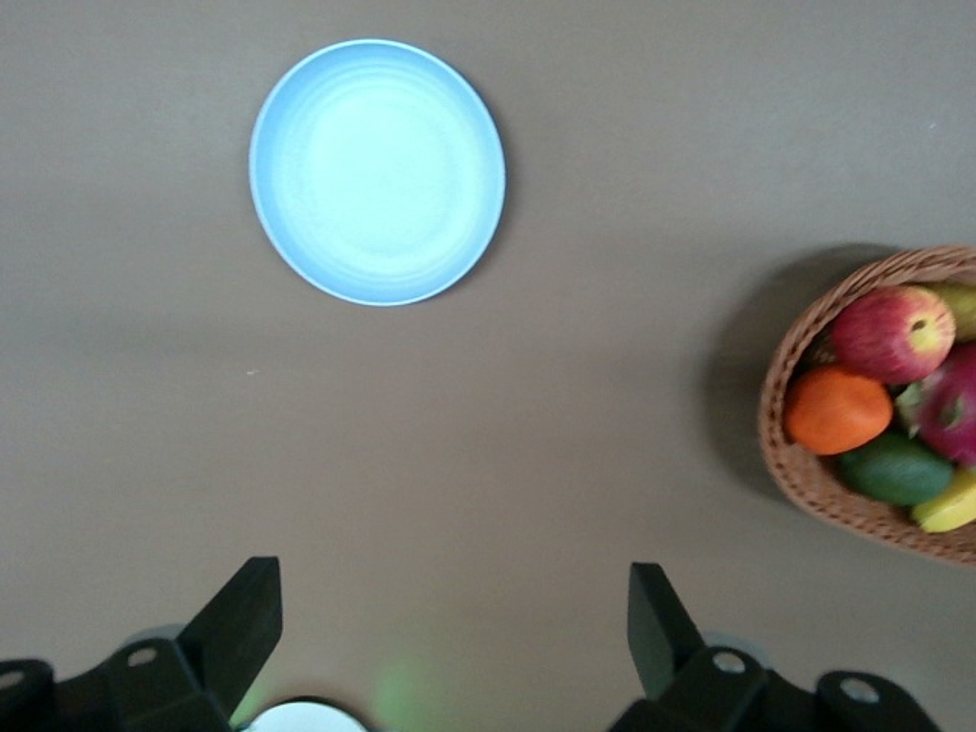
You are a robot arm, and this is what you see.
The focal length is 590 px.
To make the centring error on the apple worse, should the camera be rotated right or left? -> Left
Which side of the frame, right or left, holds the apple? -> Right
